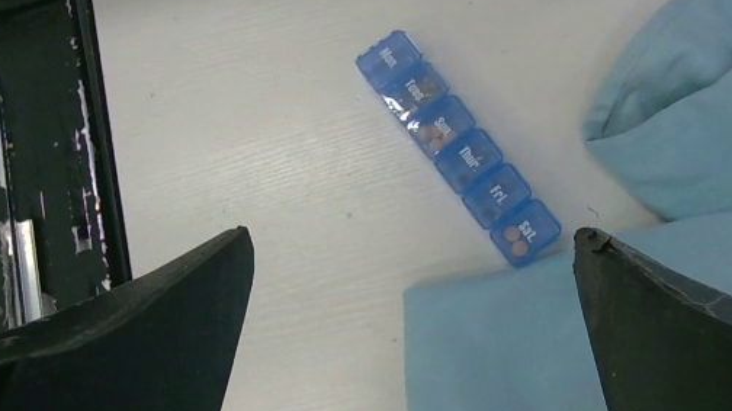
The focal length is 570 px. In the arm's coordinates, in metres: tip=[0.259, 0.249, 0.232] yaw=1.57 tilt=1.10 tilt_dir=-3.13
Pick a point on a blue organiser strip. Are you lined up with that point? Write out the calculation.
Blue organiser strip: at (495, 193)
Spot straight below the gripper: (425, 272)
Offset right in the picture ~ 0.044 m
Offset up in the picture ~ 0.047 m
Picture right, in the arm's axes = (cos(yaw), sin(yaw)) = (cos(1.57), sin(1.57)) = (0.001, 1.000)
Picture up, in the arm's axes = (-sin(yaw), cos(yaw)) = (-1.000, 0.001)
Move = offset right * picture right + offset up * picture up = 0.044 * (0.001, 1.000) + 0.047 * (-1.000, 0.001) = (-0.047, 0.044) m
Target = tip + move = (0.259, 0.249) + (-0.047, 0.044) = (0.212, 0.293) m
Length of the move = sqrt((-0.047)**2 + 0.044**2) = 0.064 m
Lined up (within 0.02 m)? 0.064 >= 0.02, so no
